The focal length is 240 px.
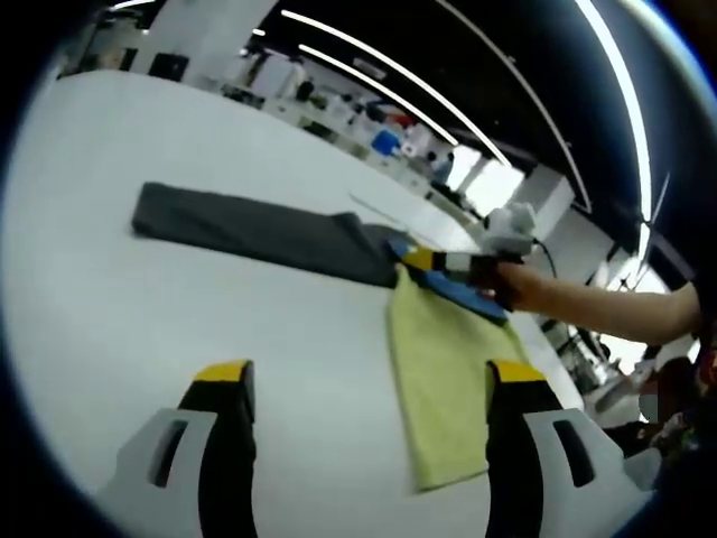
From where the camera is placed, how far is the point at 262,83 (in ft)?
5.154

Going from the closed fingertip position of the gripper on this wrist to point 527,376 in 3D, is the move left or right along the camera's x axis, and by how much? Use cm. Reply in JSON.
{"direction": "right", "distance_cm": 7.3}

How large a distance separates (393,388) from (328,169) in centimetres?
52.3

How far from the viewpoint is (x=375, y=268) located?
29.7cm

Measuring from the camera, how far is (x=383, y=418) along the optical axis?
0.143 m

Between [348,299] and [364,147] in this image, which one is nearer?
[348,299]

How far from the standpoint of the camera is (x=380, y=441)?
0.413 ft

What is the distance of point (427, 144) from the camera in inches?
220.79

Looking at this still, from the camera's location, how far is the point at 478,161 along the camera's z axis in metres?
5.357

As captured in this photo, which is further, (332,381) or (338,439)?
(332,381)

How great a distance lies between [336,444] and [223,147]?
1.461ft

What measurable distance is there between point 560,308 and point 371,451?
305 millimetres

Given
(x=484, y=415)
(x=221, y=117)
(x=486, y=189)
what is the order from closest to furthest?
1. (x=484, y=415)
2. (x=221, y=117)
3. (x=486, y=189)

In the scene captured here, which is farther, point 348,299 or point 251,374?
point 348,299

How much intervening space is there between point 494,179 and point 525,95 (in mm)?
2728

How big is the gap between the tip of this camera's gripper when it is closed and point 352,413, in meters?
0.051

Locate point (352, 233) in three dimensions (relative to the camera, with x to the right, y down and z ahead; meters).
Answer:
(-0.022, -0.041, 0.330)

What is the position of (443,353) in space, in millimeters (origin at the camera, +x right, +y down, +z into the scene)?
(82, 99, 238)

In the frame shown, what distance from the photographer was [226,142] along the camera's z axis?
1.134ft

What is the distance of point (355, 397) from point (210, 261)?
15.0cm

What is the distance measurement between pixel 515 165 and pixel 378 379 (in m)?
5.920

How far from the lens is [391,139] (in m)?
2.238

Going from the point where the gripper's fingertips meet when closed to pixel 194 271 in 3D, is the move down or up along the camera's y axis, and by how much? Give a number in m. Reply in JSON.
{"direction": "up", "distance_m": 0.044}

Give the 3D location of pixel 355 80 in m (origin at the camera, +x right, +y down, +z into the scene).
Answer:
(-0.329, -4.767, 4.877)

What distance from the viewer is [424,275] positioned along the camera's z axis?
339 millimetres

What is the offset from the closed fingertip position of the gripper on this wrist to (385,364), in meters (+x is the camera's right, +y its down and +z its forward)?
(0.017, 0.035, 0.063)

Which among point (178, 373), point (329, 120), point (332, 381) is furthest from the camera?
point (329, 120)
